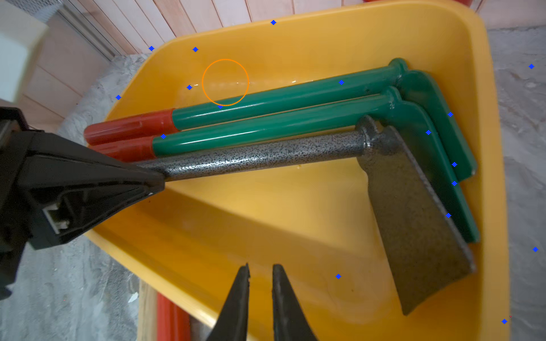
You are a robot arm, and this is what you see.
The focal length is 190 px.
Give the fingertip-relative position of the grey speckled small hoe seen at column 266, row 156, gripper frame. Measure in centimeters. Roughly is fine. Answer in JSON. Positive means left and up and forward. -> {"left_cm": 0, "up_cm": 3, "forward_cm": 8}
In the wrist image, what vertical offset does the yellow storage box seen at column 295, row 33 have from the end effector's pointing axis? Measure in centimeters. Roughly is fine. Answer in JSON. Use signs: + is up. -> {"up_cm": 12}
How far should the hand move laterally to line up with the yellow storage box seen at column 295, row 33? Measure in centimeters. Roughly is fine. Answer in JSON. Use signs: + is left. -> {"left_cm": -3}
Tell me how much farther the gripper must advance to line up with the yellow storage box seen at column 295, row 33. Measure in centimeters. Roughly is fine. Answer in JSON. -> {"answer_cm": 18}
